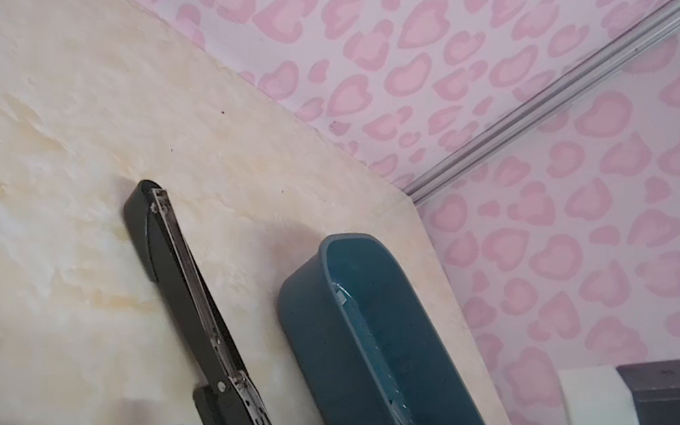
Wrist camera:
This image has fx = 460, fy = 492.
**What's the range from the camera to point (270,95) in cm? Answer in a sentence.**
I'd say 69.4 cm.

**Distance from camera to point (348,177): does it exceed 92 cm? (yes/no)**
no

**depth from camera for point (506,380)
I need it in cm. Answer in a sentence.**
It's roughly 81.9 cm from the lens.

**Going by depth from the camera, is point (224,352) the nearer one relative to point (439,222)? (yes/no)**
yes

